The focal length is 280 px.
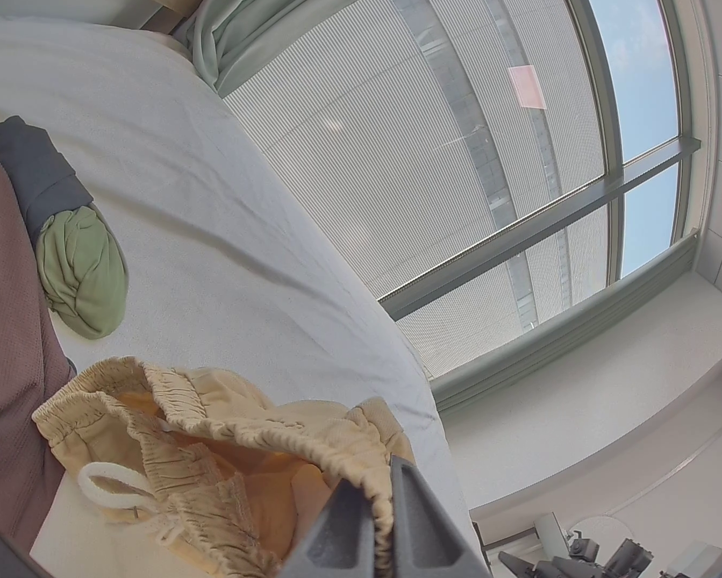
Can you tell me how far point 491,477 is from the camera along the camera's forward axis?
5.192ft

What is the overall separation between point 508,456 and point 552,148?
2.00m

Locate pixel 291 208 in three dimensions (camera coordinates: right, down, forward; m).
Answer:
(-0.248, -0.288, 0.968)

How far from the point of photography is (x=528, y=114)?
1.12 metres

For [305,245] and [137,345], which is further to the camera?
[305,245]

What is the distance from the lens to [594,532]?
1.26 meters

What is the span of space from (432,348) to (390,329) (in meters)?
0.57

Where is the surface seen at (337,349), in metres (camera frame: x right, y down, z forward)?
(-0.060, 0.150, 0.689)

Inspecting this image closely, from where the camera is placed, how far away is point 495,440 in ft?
5.68

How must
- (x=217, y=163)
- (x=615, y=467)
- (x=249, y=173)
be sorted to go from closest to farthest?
(x=217, y=163)
(x=249, y=173)
(x=615, y=467)

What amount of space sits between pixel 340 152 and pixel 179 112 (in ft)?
2.39

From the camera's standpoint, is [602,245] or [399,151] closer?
[399,151]

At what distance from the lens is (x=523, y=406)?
5.825 ft

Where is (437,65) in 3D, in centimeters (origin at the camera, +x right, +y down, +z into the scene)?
(30.7, -95.5, 98.6)

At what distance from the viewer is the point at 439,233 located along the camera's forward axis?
145.1cm

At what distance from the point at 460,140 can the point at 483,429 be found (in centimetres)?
192.5

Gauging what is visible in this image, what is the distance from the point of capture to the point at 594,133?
3.836ft

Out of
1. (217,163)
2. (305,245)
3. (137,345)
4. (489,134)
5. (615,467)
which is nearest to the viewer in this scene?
(137,345)

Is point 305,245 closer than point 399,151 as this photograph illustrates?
Yes

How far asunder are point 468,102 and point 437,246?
740mm

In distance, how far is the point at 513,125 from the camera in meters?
1.15

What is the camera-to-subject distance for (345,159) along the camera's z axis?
1.19 m

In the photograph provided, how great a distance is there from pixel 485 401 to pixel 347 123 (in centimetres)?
207.1
